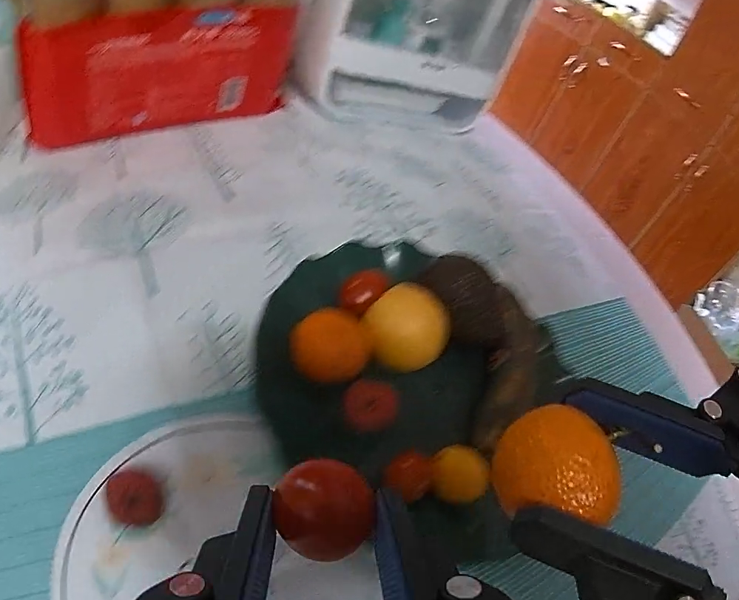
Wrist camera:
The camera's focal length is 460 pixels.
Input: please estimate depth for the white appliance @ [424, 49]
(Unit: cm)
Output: 49.2 centimeters
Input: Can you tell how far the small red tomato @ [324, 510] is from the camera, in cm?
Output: 10.3 centimeters
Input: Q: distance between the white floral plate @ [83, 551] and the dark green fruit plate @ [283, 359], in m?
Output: 0.160 meters
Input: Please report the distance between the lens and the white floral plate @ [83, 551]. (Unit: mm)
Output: 171 millimeters
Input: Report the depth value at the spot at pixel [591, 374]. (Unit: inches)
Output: 15.2 inches
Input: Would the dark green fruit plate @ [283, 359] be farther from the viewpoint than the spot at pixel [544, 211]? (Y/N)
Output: N
